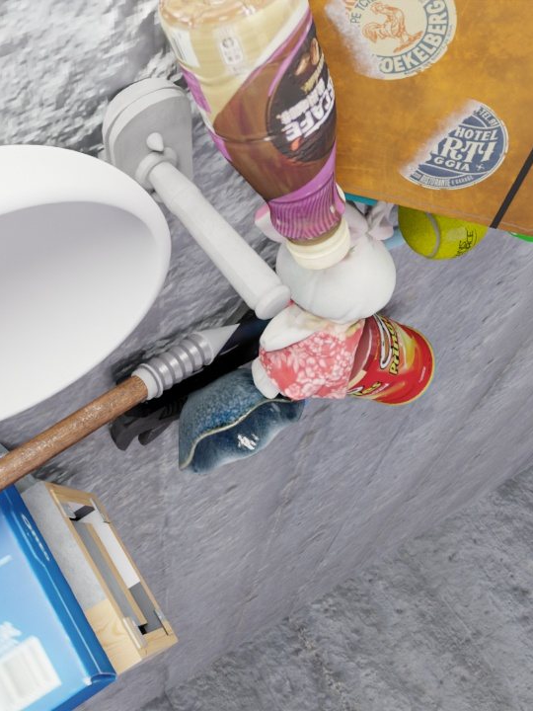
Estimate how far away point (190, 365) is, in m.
0.662
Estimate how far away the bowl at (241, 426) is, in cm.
71.6
